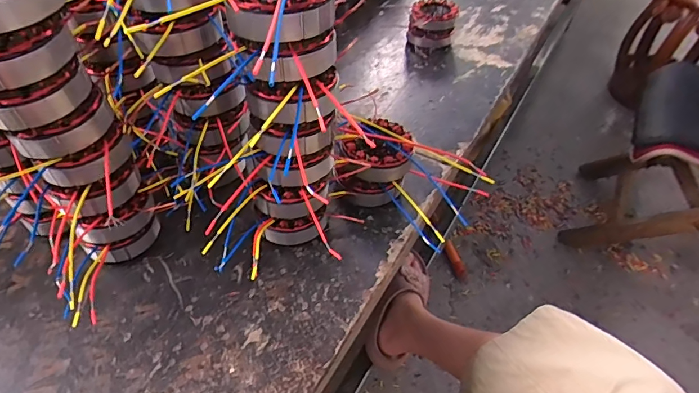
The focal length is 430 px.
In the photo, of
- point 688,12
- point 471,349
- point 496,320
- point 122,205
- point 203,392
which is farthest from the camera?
point 688,12

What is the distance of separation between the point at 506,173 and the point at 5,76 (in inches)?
51.77

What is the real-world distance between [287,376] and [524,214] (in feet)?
3.347

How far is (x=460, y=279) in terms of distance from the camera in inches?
43.33

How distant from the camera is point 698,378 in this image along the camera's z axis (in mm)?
970

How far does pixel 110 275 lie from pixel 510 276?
37.32 inches

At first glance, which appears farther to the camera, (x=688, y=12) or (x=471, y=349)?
(x=688, y=12)

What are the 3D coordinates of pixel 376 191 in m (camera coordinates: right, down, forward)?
(0.030, -0.006, 0.511)

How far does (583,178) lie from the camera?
4.373 ft

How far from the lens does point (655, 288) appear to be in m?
1.089

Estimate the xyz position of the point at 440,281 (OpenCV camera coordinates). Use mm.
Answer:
(226, 216, 1089)

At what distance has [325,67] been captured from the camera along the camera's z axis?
1.218 feet

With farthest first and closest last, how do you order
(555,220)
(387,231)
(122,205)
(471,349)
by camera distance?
(555,220) > (471,349) > (387,231) > (122,205)

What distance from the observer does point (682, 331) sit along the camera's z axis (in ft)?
3.360

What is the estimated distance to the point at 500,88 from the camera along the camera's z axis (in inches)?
28.78

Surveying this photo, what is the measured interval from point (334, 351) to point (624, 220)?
1119 mm

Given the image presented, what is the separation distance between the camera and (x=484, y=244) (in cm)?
117.7

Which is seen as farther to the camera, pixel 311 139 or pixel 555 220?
pixel 555 220

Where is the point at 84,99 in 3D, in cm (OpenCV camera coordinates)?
(-22.6, -8.3, 34.5)

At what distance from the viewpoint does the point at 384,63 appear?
79.9cm

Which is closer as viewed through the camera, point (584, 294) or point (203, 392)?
point (203, 392)

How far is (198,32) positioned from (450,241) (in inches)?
35.80

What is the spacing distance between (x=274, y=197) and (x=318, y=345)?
0.156 meters
